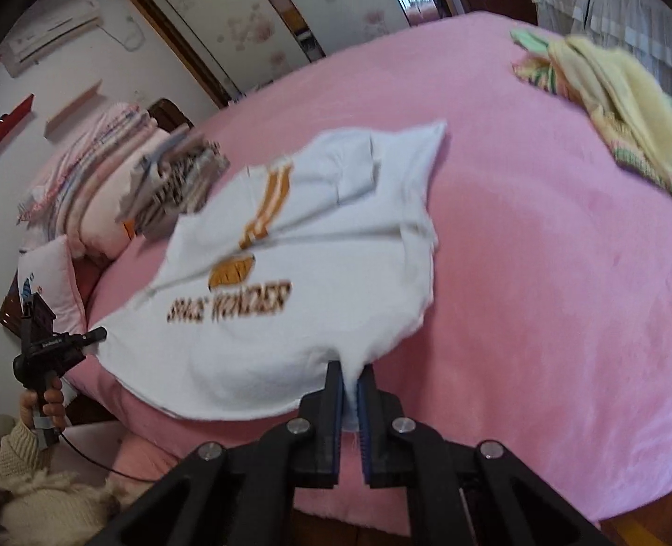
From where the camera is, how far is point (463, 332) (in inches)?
6.76

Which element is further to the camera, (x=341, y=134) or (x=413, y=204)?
(x=341, y=134)

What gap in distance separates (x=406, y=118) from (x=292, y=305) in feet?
1.046

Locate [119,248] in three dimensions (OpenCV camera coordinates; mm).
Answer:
(-781, -105, 814)

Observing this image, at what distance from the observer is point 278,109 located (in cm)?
81.2

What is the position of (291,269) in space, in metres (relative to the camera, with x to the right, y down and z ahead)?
(-0.043, -0.004, 0.279)

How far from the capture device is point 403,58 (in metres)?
0.609

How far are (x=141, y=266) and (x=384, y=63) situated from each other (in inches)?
33.12

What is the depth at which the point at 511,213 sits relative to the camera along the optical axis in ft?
0.663

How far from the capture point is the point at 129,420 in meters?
0.331

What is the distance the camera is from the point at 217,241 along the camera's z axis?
0.396 metres

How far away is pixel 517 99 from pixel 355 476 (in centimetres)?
47.3

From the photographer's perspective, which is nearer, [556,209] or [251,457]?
[251,457]

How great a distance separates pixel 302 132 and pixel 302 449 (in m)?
0.574

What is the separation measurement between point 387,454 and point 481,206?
0.219 meters

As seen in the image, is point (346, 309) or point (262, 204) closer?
point (346, 309)

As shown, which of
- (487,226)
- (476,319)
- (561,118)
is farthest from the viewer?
(561,118)

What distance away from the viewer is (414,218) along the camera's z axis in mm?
229

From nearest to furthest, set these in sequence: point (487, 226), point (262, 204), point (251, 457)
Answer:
point (251, 457) < point (487, 226) < point (262, 204)

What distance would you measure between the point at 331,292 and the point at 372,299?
4.0cm

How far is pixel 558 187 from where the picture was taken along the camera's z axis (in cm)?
19.2

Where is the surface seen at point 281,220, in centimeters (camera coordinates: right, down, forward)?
(-6.4, -6.2, 33.1)

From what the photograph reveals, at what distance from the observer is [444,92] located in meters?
0.377
